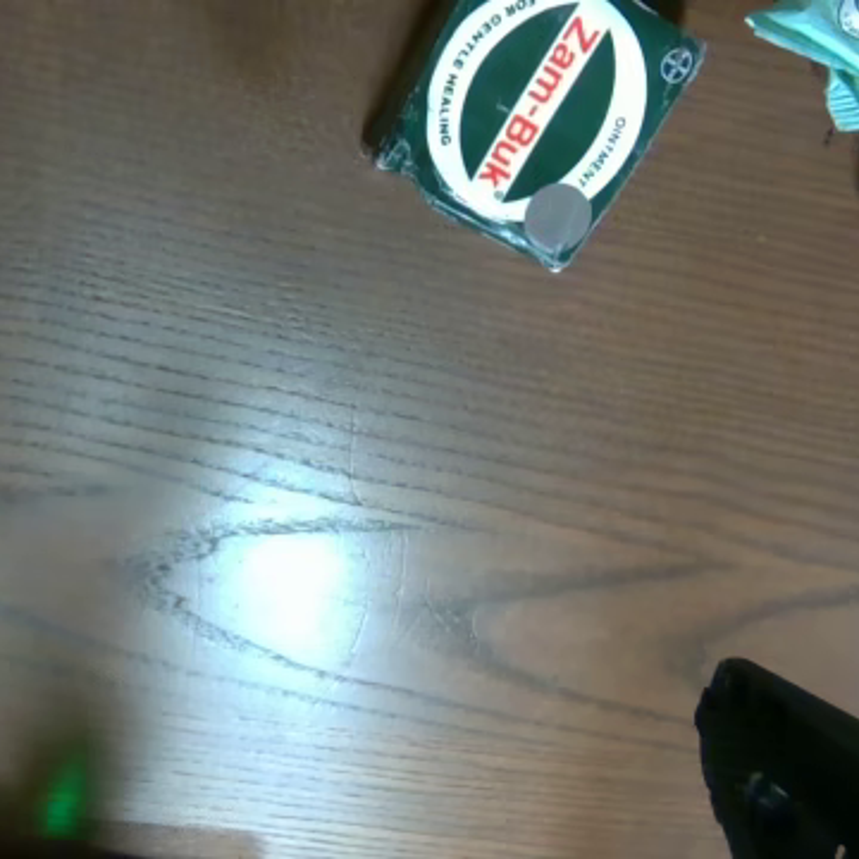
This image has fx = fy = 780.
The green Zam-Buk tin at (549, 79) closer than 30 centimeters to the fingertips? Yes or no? yes
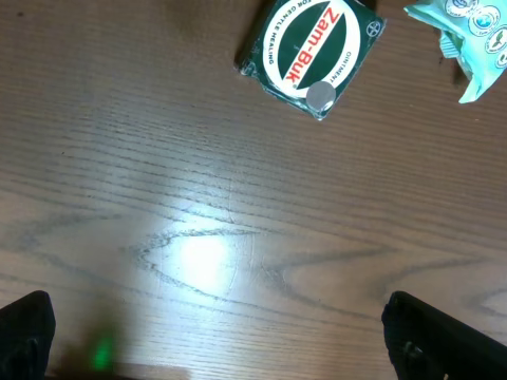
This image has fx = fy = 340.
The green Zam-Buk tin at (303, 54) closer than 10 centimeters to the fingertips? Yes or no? no
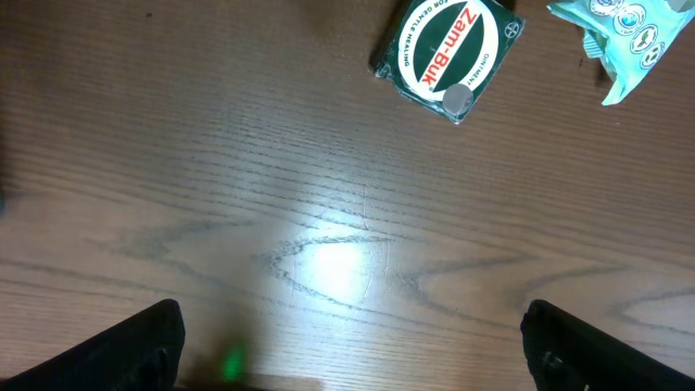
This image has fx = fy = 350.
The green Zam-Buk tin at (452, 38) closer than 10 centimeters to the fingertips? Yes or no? no
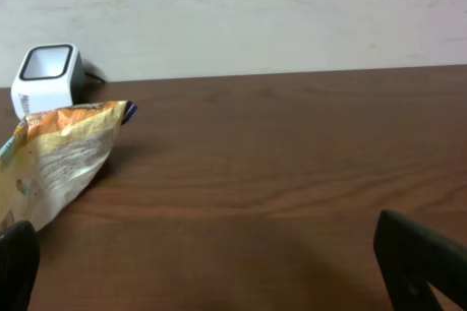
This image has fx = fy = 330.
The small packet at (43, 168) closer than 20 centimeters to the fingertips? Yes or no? no
